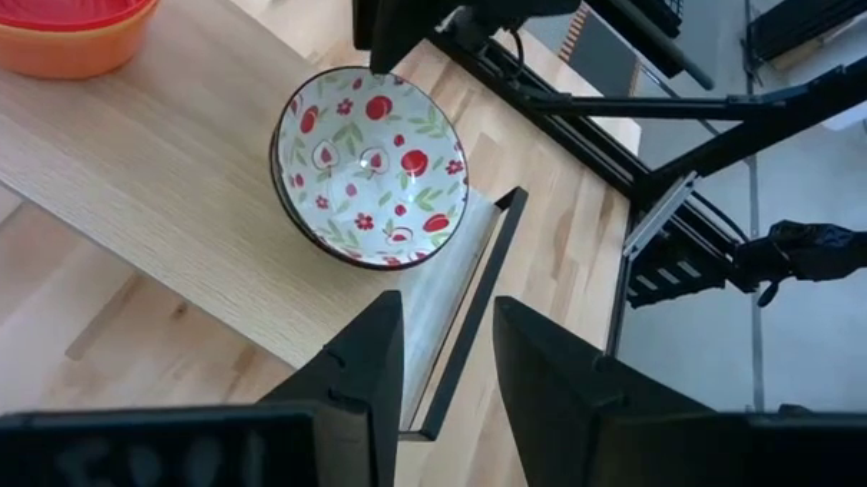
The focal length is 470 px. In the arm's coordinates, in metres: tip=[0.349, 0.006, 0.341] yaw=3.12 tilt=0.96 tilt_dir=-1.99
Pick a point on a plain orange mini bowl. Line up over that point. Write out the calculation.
Plain orange mini bowl: pixel (82, 55)
Spot straight below the gripper: (267, 416)
Gap right in the picture ≈ -0.134 m
Gap up in the picture ≈ 0.166 m
Picture right, in the arm's axes = (cos(yaw), sin(yaw)) = (cos(3.12), sin(3.12)) = (-1.000, 0.022)
Picture up, in the arm's axes = (-sin(yaw), cos(yaw)) = (-0.022, -1.000)
Move = gap right * picture right + gap up * picture up = -0.134 * (-1.000, 0.022) + 0.166 * (-0.022, -1.000) = (0.130, -0.169) m
New position = tip + move = (0.349, 0.006) + (0.130, -0.169) = (0.479, -0.163) m
Distance to move = sqrt(0.130^2 + (-0.169)^2) = 0.213 m
Lined up before moving (within 0.02 m)? 0.213 >= 0.02, so no
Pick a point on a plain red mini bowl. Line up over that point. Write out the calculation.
Plain red mini bowl: pixel (40, 0)
Spot straight below the gripper: (267, 416)
Gap right in the picture ≈ -0.171 m
Gap up in the picture ≈ 0.215 m
Picture right, in the arm's axes = (cos(yaw), sin(yaw)) = (cos(3.12), sin(3.12)) = (-1.000, 0.022)
Picture up, in the arm's axes = (-sin(yaw), cos(yaw)) = (-0.022, -1.000)
Move = gap right * picture right + gap up * picture up = -0.171 * (-1.000, 0.022) + 0.215 * (-0.022, -1.000) = (0.166, -0.219) m
New position = tip + move = (0.349, 0.006) + (0.166, -0.219) = (0.515, -0.213) m
Distance to move = sqrt(0.166^2 + (-0.219)^2) = 0.275 m
Lined up before moving (within 0.02 m)? 0.275 >= 0.02, so no
